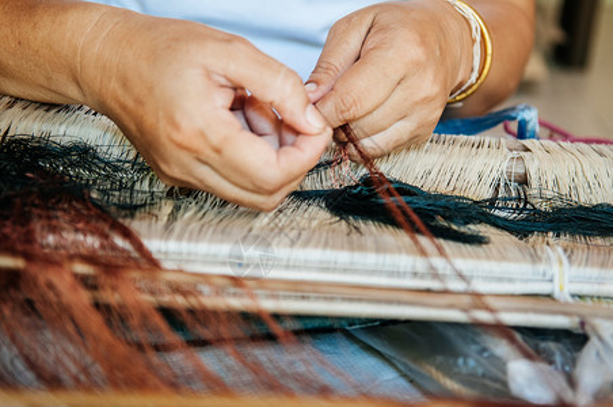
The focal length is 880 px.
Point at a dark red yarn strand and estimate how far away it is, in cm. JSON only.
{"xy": [421, 227], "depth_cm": 49.4}
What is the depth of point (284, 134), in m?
0.529
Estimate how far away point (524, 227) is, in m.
0.528
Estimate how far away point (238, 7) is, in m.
0.672
